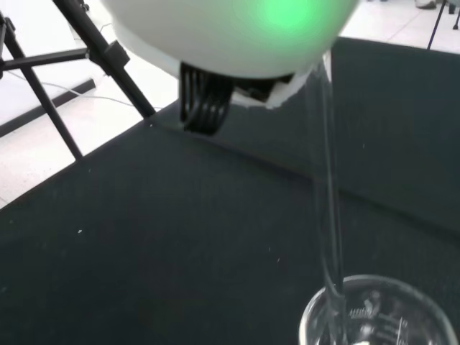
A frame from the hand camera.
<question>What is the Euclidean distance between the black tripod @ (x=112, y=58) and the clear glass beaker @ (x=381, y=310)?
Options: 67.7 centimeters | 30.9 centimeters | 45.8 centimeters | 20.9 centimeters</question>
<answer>45.8 centimeters</answer>
